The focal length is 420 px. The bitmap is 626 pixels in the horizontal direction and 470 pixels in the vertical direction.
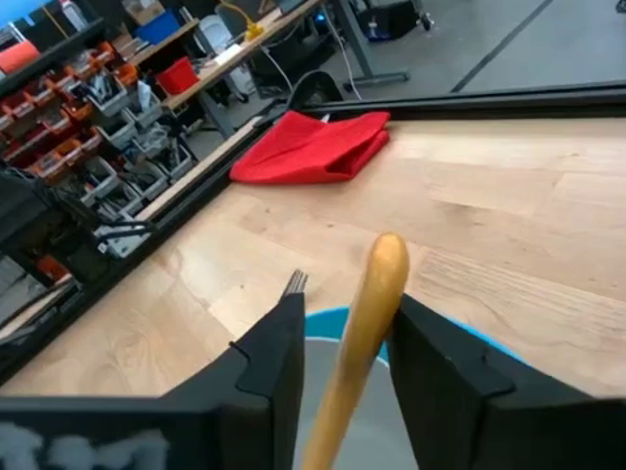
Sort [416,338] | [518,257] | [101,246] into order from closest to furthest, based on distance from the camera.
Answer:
[416,338] < [518,257] < [101,246]

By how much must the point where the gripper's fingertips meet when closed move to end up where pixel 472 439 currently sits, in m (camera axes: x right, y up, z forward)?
(0.015, -0.011, -0.048)

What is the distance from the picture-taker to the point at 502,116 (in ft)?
1.257

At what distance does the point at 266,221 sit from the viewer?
46.1 cm

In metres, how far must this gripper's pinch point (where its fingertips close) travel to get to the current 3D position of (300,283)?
0.227

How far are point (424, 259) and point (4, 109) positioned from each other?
2004mm

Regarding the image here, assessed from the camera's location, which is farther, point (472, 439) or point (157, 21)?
point (157, 21)

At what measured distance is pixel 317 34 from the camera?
2.915 meters

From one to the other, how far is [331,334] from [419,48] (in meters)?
3.251

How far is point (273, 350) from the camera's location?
72mm

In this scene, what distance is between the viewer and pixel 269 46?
2467mm

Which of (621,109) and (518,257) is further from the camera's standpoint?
(621,109)

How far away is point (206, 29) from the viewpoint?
4024mm

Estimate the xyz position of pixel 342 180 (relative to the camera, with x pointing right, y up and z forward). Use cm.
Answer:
(3.0, 5.6, 44.0)

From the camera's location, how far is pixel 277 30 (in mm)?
2193

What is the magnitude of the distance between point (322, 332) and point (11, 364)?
1.420 ft

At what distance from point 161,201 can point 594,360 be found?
65.4 cm

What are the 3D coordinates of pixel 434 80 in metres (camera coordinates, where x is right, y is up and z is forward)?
(0.727, 0.924, 2.525)

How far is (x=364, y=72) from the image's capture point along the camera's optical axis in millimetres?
3045

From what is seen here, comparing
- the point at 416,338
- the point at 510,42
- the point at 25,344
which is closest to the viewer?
the point at 416,338

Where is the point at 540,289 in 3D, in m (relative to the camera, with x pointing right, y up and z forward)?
(0.127, -0.030, 0.236)

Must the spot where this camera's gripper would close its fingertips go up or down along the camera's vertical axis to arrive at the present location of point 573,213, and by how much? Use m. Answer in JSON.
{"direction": "up", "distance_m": 0.032}

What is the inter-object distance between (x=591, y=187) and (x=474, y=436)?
0.888 feet

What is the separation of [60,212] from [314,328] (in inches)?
14.99

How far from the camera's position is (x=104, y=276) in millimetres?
526

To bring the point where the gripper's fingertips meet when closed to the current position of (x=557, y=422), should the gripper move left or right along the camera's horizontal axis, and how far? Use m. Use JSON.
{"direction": "right", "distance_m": 0.017}

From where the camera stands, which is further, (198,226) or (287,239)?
(198,226)
